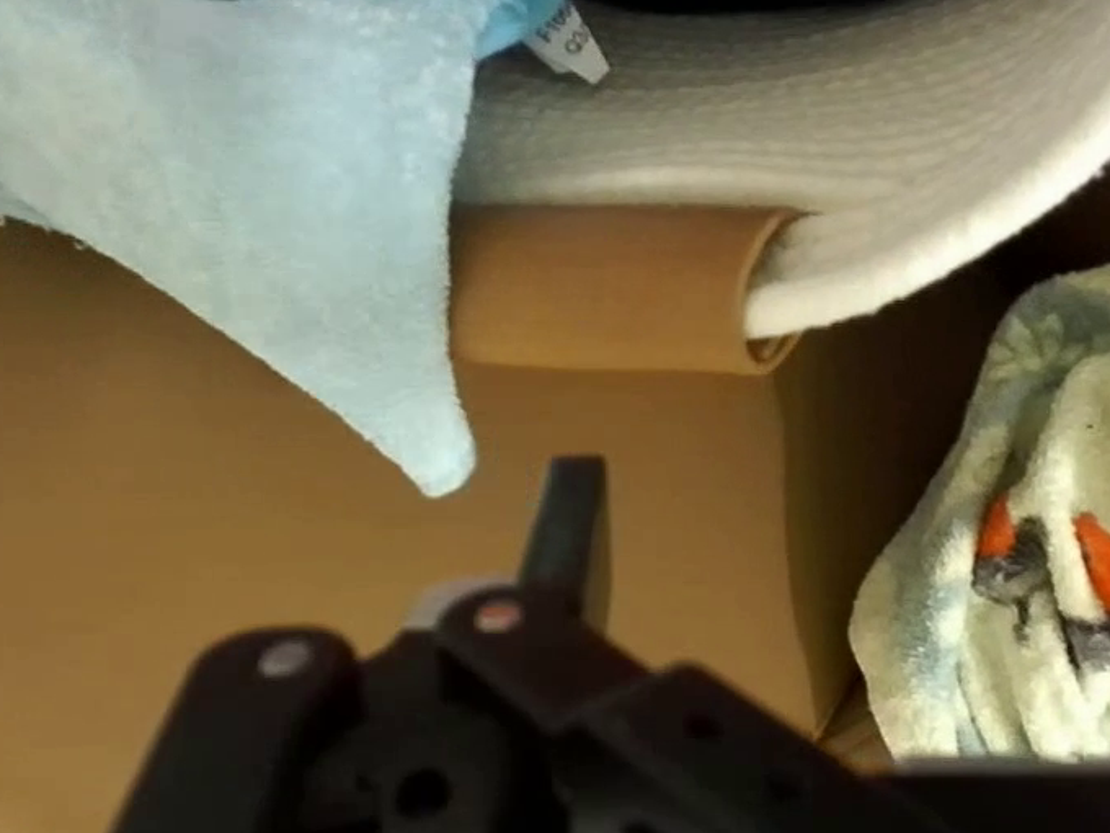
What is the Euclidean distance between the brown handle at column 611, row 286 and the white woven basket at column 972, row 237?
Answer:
around 7.1 centimeters
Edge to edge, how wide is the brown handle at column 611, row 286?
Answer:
around 3.4 centimeters
